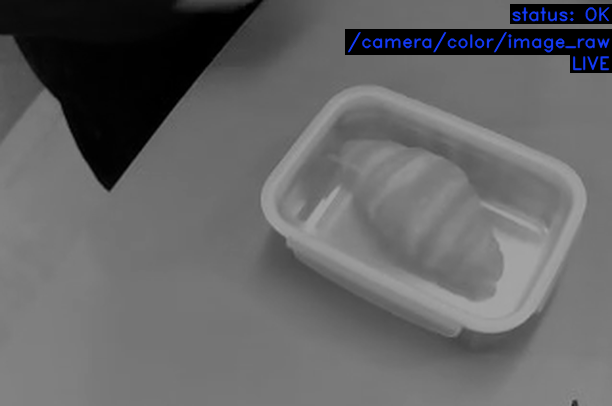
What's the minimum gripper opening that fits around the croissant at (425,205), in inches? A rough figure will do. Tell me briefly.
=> About 3 inches across.
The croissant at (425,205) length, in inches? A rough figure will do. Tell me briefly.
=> Somewhere around 5 inches.
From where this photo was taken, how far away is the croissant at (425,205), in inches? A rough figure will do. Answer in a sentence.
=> I'd say 18 inches.
